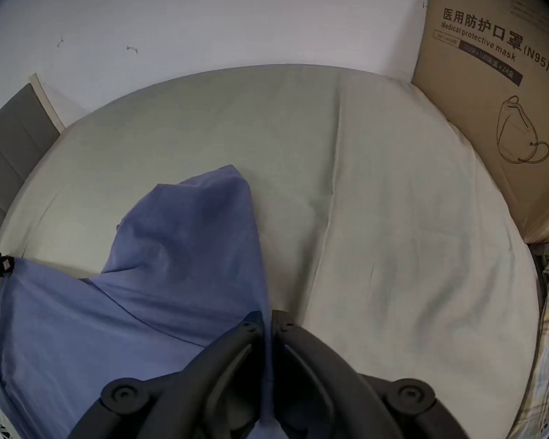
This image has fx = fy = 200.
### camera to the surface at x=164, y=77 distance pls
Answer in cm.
Estimated at 50.9 cm.

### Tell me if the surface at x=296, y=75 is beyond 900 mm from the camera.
No

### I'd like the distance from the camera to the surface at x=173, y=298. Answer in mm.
Maybe 139 mm.

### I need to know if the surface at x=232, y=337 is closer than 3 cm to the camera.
No

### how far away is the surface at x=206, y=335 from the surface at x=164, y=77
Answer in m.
Estimated: 0.762 m.

